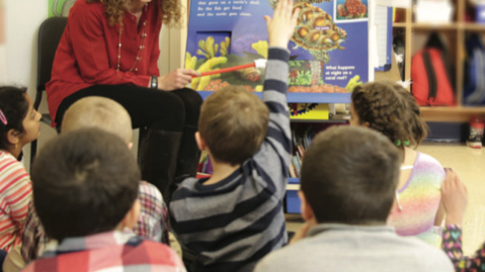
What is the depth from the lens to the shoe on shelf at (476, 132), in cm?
491.4
